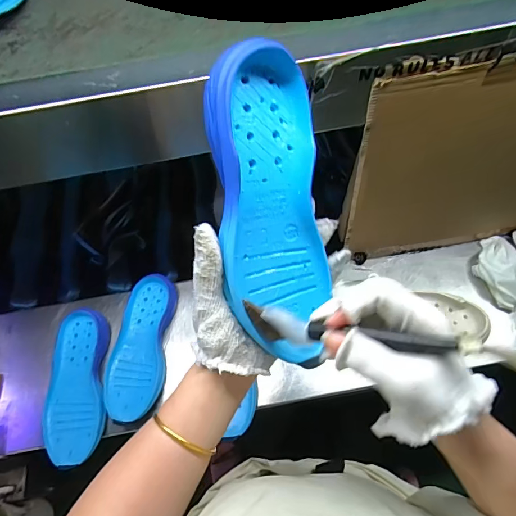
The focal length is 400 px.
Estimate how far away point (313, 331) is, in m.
0.274
